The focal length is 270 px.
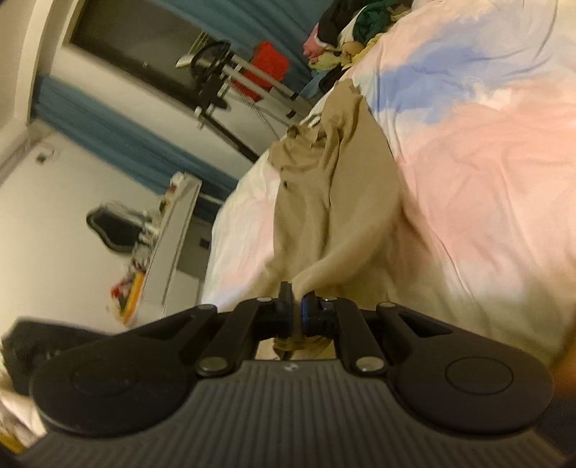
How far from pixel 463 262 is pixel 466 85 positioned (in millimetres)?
279

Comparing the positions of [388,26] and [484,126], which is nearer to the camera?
[484,126]

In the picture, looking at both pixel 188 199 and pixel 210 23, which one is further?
pixel 188 199

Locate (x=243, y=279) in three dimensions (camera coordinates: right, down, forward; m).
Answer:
(-0.116, 0.125, 0.615)

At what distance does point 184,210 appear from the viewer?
178.9 centimetres

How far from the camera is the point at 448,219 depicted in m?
0.279

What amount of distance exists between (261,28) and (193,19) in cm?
42.0

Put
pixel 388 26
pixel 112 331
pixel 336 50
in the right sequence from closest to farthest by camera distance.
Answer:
1. pixel 388 26
2. pixel 336 50
3. pixel 112 331

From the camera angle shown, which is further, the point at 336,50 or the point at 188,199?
the point at 188,199

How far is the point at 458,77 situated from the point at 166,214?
1.818m

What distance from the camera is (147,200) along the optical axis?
81.07 inches

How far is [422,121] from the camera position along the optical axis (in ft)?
1.209

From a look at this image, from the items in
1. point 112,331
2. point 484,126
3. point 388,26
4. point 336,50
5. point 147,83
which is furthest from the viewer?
point 147,83

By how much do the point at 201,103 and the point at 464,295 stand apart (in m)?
2.046

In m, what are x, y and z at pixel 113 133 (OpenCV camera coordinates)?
(-1.475, -0.764, 1.737)

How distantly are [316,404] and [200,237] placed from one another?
2.323 metres

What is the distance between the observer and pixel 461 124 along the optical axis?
30.1cm

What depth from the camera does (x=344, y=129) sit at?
1.595ft

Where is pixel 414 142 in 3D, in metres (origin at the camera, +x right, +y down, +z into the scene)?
(0.188, -0.129, 0.368)

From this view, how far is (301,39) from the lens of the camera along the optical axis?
1.325 meters

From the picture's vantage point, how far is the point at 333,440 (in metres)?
0.037

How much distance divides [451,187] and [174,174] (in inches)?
84.87

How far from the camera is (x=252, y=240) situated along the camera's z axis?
0.664 m
